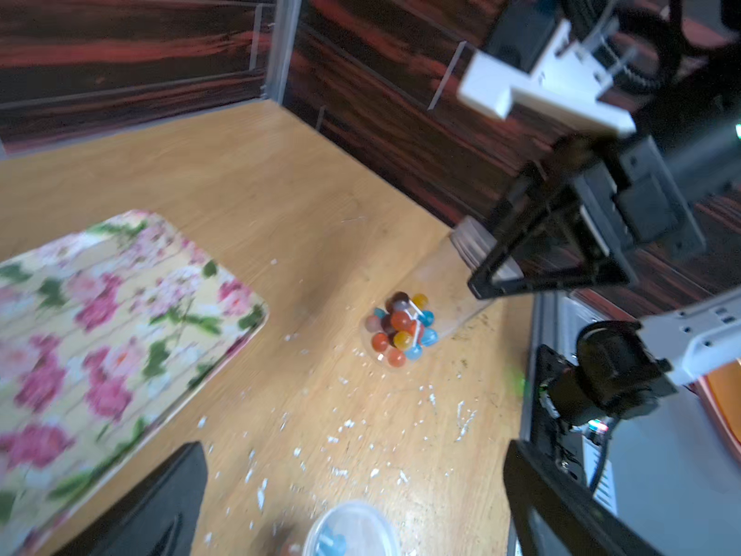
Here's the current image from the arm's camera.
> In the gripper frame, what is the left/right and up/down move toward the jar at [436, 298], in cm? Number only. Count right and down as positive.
(6.5, 2.6)
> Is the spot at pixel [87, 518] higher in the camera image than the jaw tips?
no
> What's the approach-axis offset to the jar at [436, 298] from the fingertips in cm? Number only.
13.7
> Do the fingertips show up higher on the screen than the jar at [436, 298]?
no
